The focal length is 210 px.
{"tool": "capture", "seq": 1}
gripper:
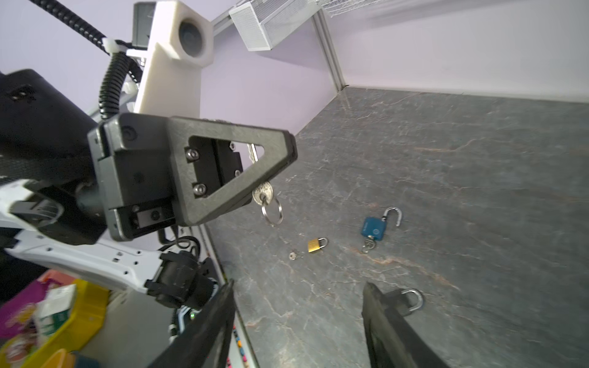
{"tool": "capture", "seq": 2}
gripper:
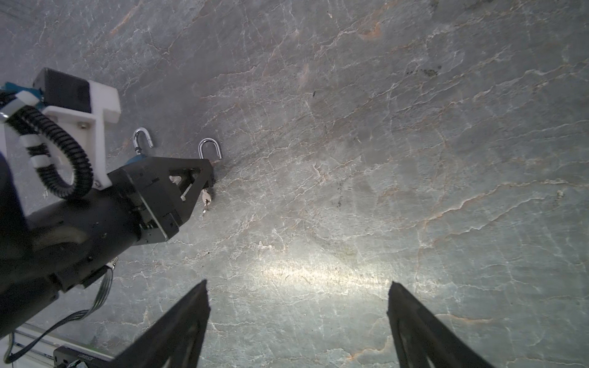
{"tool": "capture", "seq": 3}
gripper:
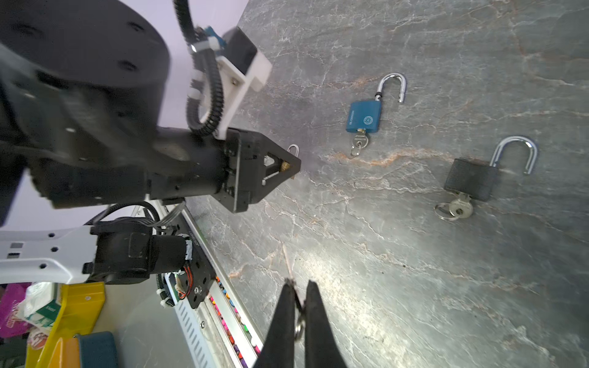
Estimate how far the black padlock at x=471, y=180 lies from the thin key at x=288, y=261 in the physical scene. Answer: 8.6 inches
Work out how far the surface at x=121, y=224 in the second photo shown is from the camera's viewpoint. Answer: 6.5 inches
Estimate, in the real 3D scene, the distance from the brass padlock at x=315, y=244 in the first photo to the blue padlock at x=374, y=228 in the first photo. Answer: 4.9 inches
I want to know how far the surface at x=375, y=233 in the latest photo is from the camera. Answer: 8.9 inches
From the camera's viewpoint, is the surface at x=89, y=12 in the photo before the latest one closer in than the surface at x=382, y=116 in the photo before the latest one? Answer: no
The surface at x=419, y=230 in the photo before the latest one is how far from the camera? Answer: 7.7 inches
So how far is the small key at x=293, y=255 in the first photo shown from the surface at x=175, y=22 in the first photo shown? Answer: 16.2 inches
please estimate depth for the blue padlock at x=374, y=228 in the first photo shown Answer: 15.3 inches
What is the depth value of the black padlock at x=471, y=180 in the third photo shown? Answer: 7.1 inches
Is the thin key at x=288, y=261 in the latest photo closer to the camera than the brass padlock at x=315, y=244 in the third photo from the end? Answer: yes
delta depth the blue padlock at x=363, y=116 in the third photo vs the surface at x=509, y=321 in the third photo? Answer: 3.7 inches
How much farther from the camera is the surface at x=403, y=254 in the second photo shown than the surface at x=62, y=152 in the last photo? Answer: 4.1 inches
